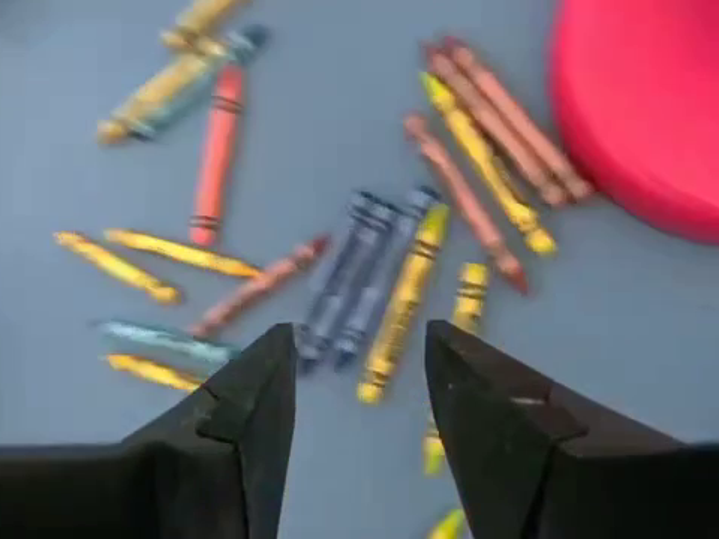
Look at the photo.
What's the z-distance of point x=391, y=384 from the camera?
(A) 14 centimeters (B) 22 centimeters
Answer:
B
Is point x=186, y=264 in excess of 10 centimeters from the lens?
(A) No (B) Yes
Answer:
B
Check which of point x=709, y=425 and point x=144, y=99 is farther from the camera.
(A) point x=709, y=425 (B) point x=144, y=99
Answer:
B
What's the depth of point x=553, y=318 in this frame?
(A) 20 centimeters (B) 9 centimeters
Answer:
A
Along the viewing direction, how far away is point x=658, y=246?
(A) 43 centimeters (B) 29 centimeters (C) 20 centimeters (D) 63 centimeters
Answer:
C
